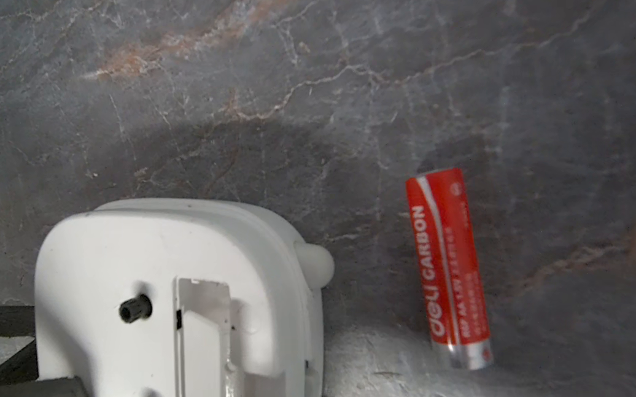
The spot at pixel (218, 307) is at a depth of 4 inches.
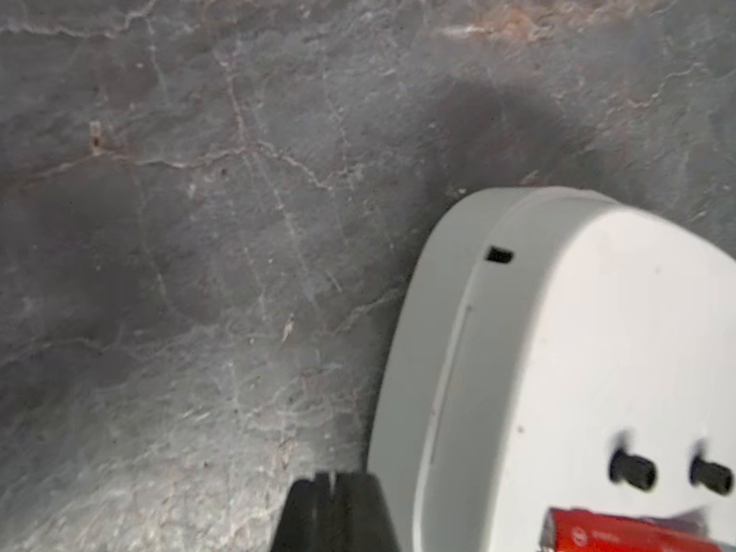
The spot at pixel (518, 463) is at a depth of 5 inches.
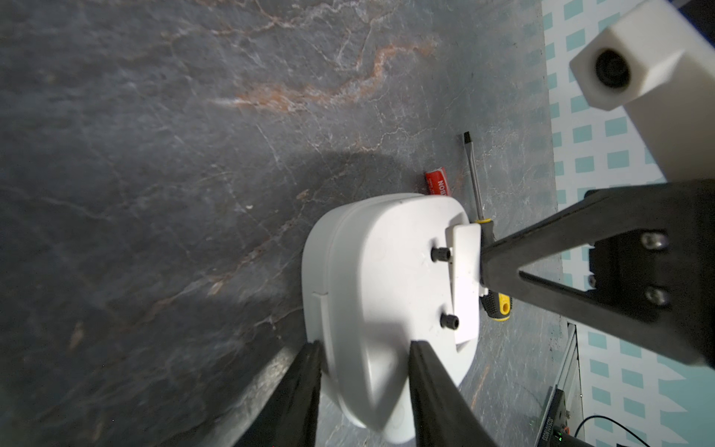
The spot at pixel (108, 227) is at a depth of 3 inches.
